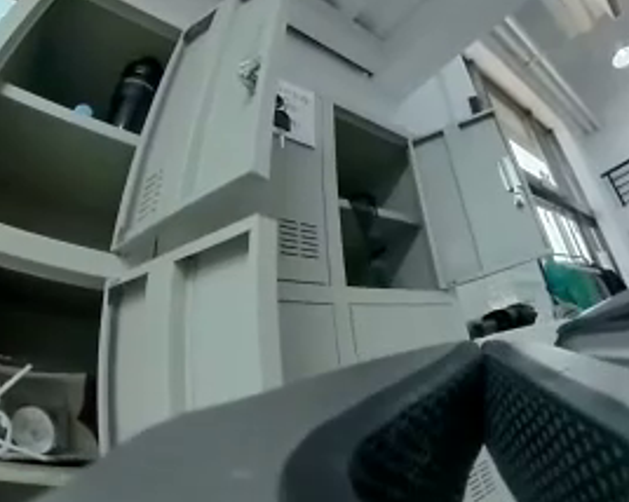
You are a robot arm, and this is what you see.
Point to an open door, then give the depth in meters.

column 217, row 120, 0.4 m

